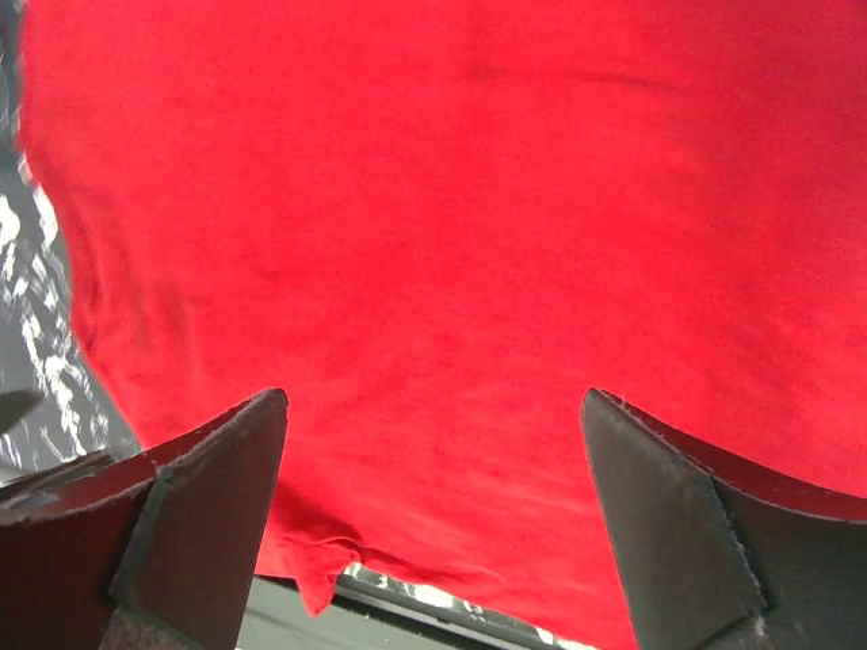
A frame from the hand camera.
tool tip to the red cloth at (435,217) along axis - 6.6 inches
